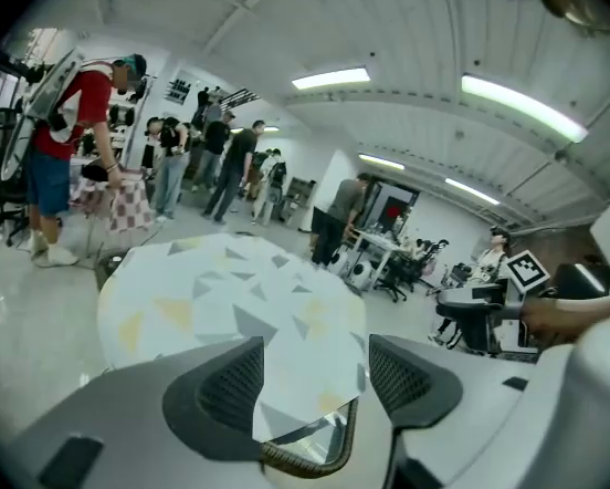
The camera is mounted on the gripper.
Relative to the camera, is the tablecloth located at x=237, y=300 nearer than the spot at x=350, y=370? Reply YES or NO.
NO.

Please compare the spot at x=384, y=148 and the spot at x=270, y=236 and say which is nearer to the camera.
The spot at x=270, y=236, by the look of it.

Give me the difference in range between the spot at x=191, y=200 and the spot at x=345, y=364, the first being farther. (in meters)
It's 2.64 m deeper.

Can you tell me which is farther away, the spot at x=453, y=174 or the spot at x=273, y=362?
The spot at x=453, y=174 is more distant.

